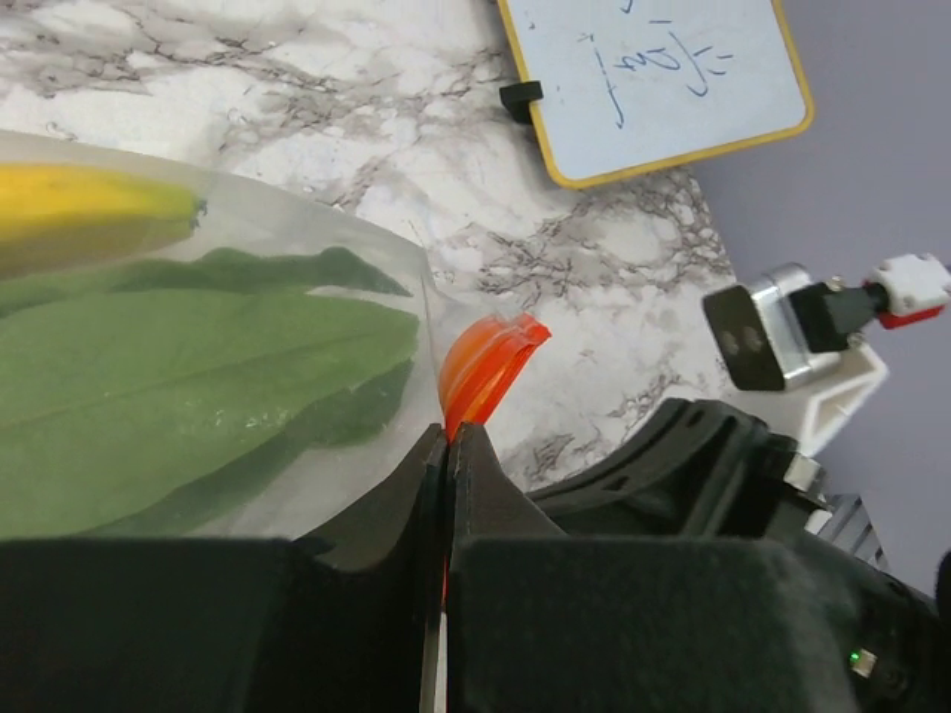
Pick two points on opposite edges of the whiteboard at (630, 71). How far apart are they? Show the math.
True size ≈ 19.9 cm
Opposite edges: (545, 93), (788, 32)
Size in the image = sqrt((788 - 545)^2 + (93 - 32)^2) = 251 px
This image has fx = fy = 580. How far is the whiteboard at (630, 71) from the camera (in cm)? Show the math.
Depth = focal length * true size / size in the image = 580 * 19.9 / 251 = 46.0 cm
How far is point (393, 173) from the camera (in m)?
0.38
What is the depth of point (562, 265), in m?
0.45
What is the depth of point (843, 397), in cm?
18.5
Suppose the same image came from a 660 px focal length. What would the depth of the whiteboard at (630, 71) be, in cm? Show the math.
Depth = focal length * true size / size in the image = 660 * 19.9 / 251 = 52.3 cm
